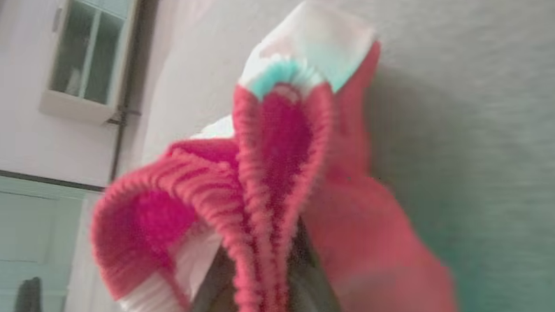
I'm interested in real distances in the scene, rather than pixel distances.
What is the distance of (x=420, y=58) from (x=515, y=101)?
1.94 inches

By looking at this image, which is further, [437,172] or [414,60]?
[414,60]

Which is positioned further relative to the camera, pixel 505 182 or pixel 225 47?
pixel 225 47

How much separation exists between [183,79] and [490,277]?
416mm

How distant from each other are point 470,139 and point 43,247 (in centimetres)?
360.8

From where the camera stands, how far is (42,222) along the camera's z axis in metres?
2.919

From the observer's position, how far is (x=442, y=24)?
6.37 inches

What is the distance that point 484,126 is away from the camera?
137mm

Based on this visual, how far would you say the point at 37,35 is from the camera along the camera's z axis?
2039 mm

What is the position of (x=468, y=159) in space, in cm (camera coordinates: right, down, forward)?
(7.5, 0.1, 13.8)

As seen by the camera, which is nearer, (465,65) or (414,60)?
(465,65)

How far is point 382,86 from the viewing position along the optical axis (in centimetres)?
18.1

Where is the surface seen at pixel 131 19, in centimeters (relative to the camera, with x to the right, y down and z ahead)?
(-86.9, -81.2, 207.9)

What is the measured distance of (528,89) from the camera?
128 millimetres

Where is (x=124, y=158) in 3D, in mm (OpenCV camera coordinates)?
(-958, 15, 2120)

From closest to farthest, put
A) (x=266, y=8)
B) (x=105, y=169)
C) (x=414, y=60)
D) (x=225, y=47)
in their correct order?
(x=414, y=60), (x=266, y=8), (x=225, y=47), (x=105, y=169)

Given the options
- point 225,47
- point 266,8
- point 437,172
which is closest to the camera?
point 437,172

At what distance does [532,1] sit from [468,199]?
7.7 cm

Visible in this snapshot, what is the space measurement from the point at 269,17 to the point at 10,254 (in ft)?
11.499

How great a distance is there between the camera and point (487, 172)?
0.132 metres

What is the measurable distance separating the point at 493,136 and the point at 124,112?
7.824ft

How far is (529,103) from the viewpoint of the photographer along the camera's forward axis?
126mm

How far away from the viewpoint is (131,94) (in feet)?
7.567
